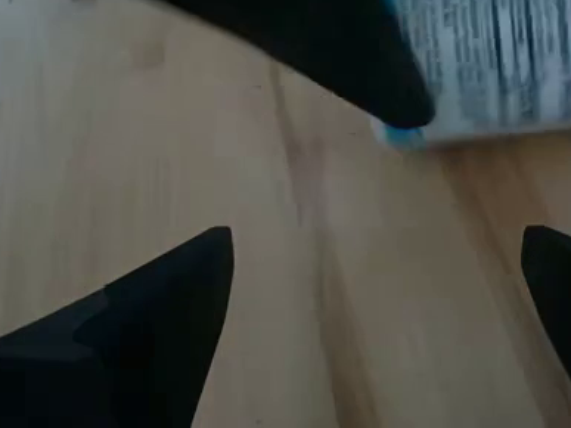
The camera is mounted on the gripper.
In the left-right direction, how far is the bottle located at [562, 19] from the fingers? 44mm right.
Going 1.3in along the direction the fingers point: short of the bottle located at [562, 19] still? No.
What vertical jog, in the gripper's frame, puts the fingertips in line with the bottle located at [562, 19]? 50mm up.
